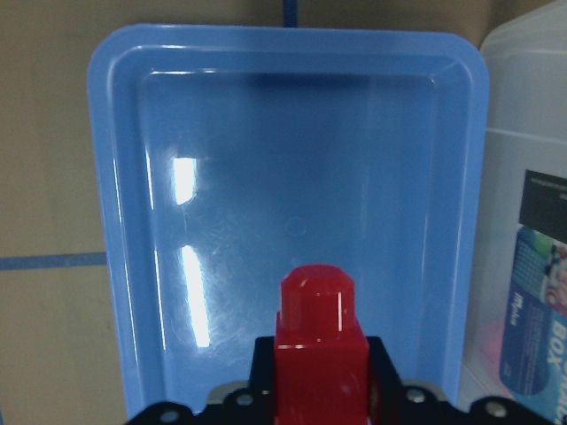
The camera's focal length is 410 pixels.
the point at column 426, row 53 camera depth: 27.1 cm
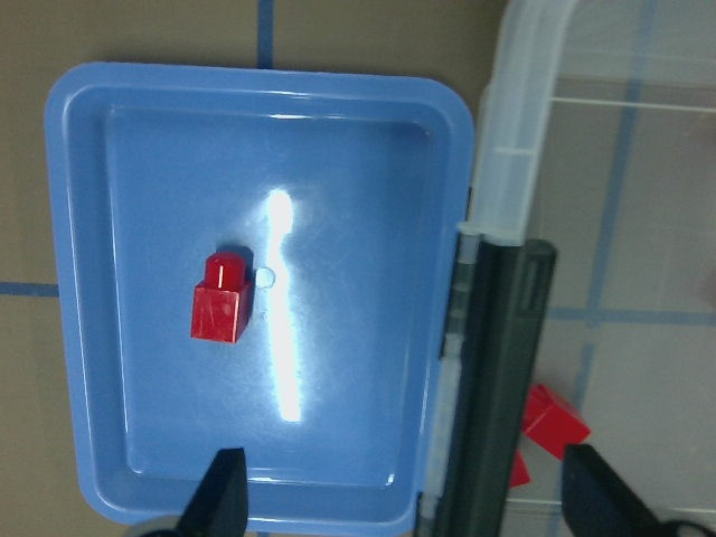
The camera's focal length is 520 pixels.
the point at column 668, row 243 camera depth: 36.2 cm
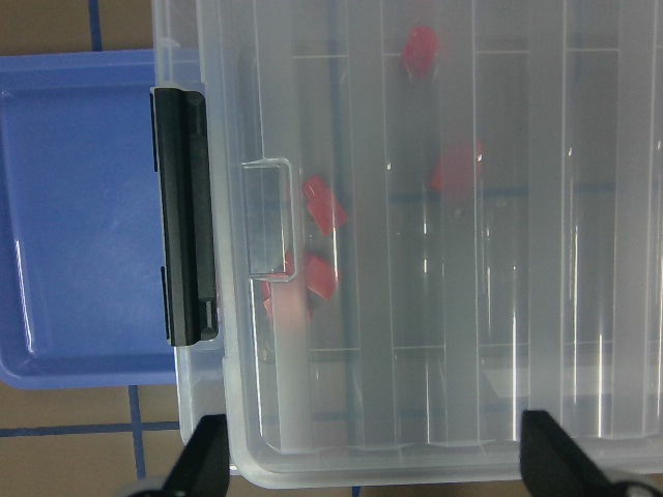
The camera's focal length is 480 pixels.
the point at column 149, row 271 camera depth: 50.7 cm
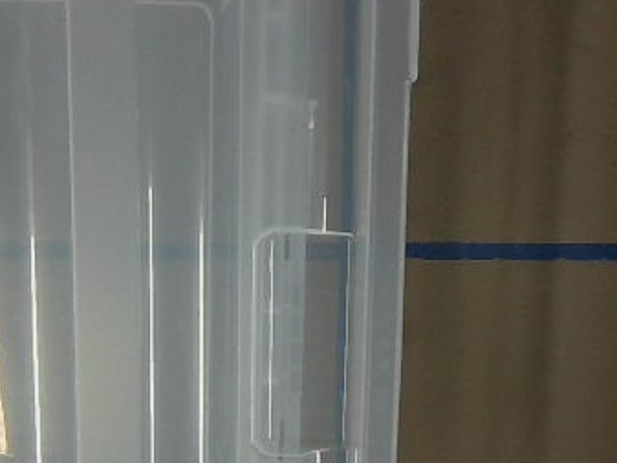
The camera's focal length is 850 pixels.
the point at column 530, row 335 camera depth: 49.4 cm
